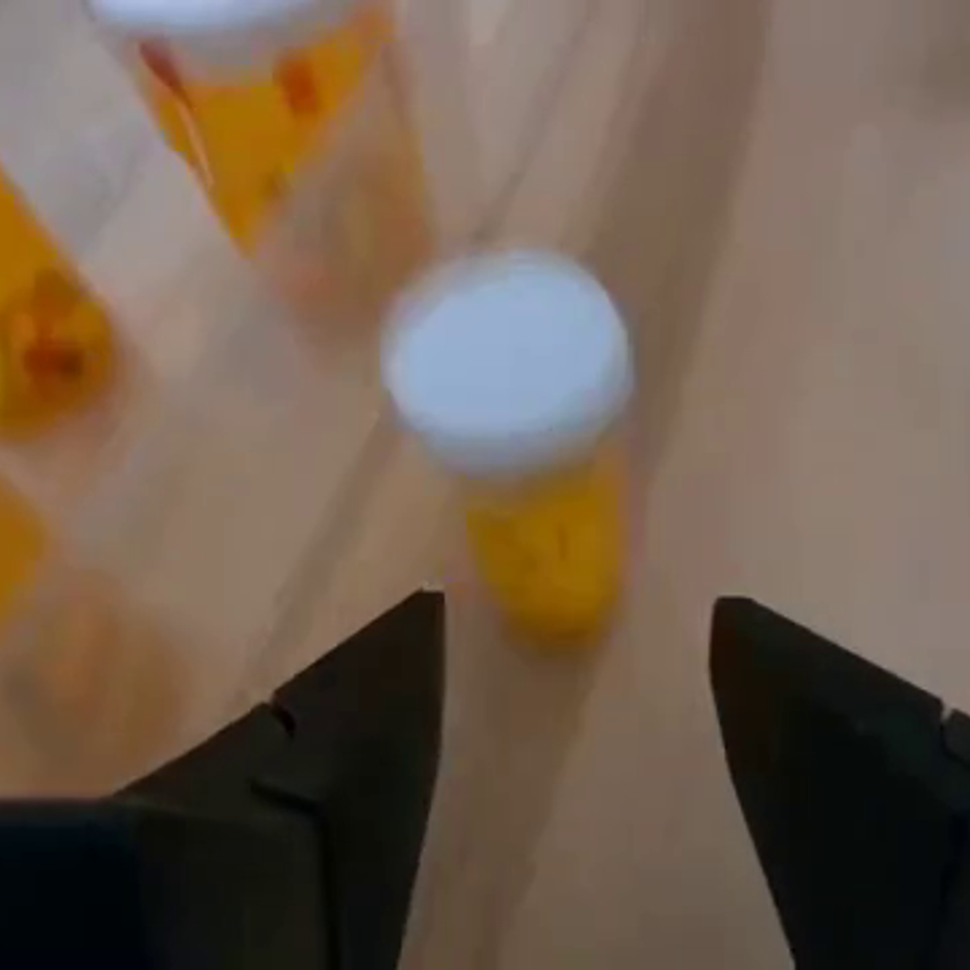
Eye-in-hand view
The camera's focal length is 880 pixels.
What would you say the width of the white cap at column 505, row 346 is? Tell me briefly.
Around 26 millimeters across.
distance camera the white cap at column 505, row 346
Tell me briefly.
Looks like 94 millimeters.
